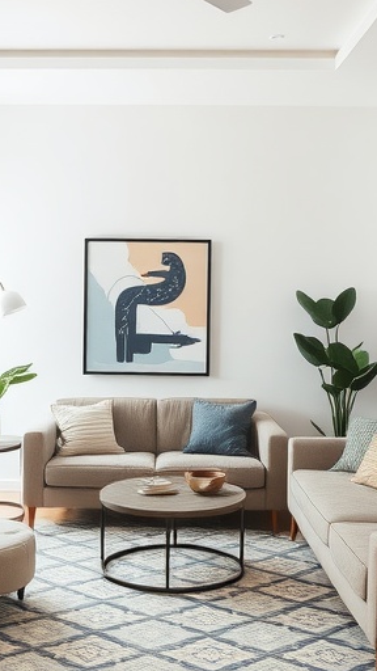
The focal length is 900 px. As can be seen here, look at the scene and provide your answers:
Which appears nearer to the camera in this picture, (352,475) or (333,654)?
(333,654)

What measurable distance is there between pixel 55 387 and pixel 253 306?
154cm

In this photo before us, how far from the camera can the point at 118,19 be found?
4892mm

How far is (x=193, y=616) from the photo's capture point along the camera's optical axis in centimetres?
389

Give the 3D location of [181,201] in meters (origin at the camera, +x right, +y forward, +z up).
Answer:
(-0.05, 6.49, 0.95)

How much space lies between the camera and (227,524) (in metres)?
5.76

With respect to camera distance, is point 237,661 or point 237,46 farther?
point 237,46

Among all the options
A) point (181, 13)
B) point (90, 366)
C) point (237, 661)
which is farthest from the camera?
point (90, 366)

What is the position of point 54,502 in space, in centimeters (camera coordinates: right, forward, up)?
(-82, 545, -103)

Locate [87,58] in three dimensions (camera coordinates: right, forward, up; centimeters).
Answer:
(-61, 548, 165)

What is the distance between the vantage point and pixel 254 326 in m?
6.48

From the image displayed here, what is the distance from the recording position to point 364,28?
15.6 feet

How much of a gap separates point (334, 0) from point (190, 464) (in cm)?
270

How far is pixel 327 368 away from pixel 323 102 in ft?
6.04

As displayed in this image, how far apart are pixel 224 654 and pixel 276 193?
12.5ft

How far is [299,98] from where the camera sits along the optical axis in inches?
244

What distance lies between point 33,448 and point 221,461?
1.16 meters

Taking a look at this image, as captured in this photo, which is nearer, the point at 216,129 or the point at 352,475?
the point at 352,475

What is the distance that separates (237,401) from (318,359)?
61 cm

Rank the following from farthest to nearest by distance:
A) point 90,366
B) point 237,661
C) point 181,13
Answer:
point 90,366 → point 181,13 → point 237,661

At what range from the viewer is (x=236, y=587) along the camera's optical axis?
170 inches

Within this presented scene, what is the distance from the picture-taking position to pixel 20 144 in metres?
6.46

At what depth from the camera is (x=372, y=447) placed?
16.3 feet
